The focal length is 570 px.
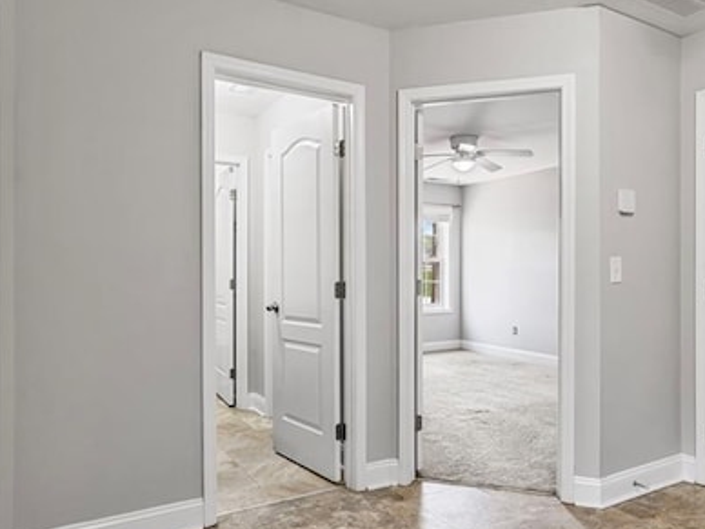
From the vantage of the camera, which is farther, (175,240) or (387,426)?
(387,426)

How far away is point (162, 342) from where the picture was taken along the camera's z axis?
2.59 meters

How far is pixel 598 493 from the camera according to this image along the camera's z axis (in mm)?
2807

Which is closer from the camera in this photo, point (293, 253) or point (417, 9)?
point (417, 9)

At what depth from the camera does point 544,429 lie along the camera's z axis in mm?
4290

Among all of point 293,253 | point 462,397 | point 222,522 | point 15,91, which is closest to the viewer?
point 15,91

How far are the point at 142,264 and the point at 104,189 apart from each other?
0.35m

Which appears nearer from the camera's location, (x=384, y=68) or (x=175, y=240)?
(x=175, y=240)

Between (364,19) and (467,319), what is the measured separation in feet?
21.1

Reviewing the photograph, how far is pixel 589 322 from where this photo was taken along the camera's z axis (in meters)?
2.85

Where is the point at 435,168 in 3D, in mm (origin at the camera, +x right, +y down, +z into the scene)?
(1094, -1258, 7450)

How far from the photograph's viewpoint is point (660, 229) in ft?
10.1

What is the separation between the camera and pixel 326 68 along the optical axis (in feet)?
9.83

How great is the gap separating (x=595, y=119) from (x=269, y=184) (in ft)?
6.84

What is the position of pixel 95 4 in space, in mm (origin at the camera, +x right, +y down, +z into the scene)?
(-1071, -1086, 2446)

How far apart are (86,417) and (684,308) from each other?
3096 millimetres

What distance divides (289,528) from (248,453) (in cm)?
114

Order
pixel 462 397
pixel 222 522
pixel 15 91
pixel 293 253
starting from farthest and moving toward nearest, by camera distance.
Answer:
pixel 462 397 → pixel 293 253 → pixel 222 522 → pixel 15 91

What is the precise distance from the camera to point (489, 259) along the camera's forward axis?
8.45 metres

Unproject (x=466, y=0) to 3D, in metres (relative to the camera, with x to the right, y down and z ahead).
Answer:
(0.56, -1.30, 2.81)

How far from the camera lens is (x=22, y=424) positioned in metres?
2.29

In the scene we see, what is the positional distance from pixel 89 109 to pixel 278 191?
1.46 metres

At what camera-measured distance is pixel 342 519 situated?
272 cm
